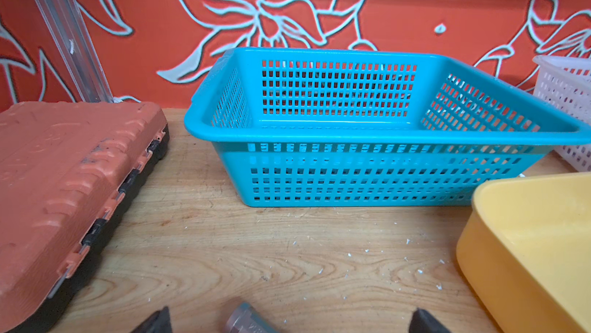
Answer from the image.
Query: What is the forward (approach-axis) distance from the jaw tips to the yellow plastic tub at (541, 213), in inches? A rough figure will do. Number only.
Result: 5
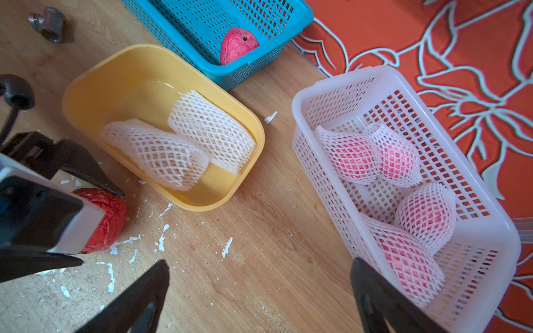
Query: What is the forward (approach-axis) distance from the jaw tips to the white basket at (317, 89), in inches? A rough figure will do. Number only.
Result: 10
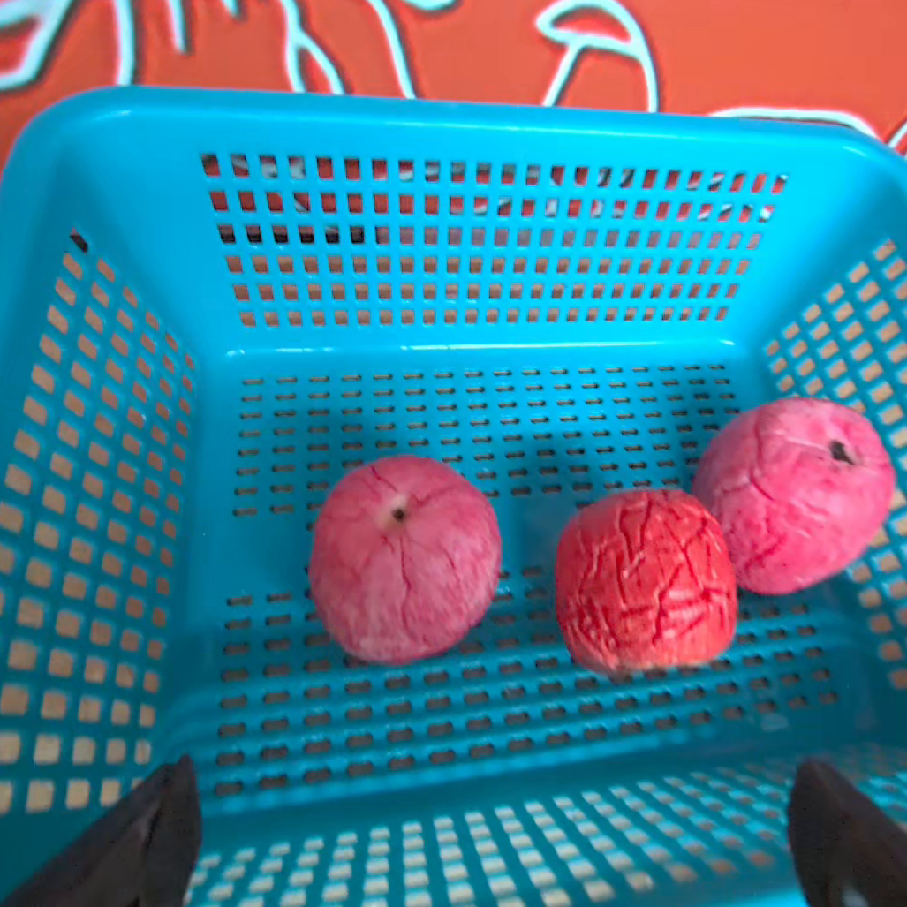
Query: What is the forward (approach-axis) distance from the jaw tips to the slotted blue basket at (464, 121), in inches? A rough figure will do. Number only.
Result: 8
